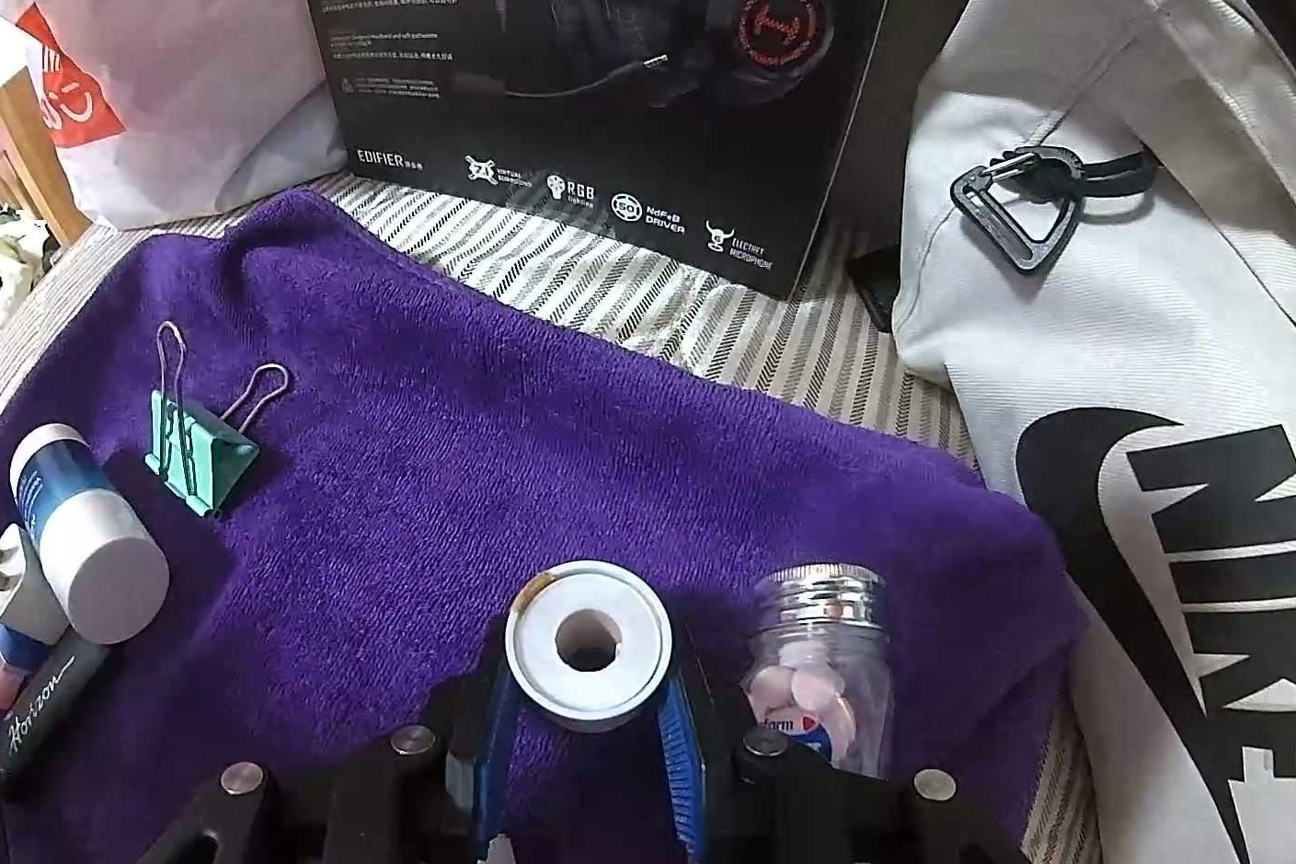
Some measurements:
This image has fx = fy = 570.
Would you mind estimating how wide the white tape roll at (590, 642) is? 1.2 in
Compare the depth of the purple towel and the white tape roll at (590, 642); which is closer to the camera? The white tape roll
